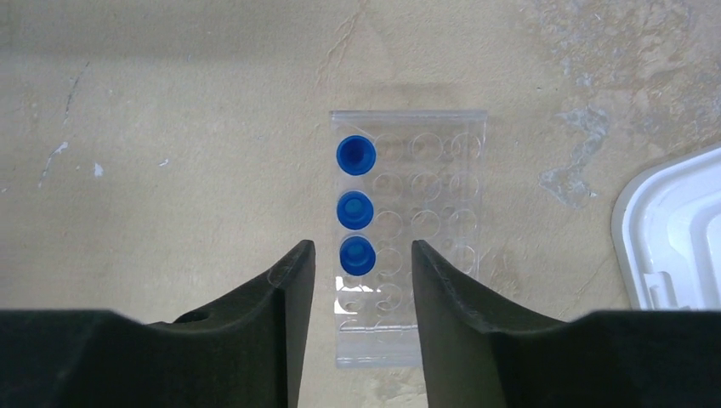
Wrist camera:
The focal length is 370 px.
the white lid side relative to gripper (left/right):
right
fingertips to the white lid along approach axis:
5 cm
